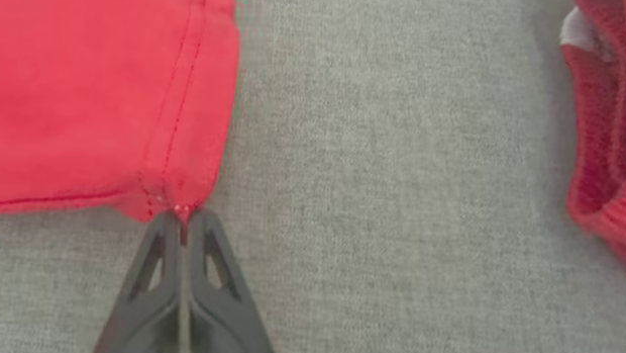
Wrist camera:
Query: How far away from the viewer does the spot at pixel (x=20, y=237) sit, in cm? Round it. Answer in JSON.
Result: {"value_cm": 14}
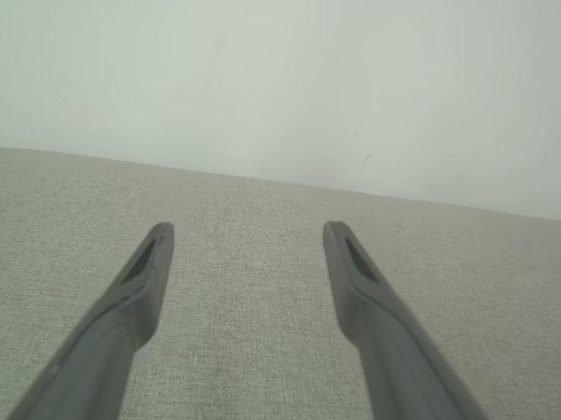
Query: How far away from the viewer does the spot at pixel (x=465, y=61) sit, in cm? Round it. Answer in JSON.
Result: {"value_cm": 59}
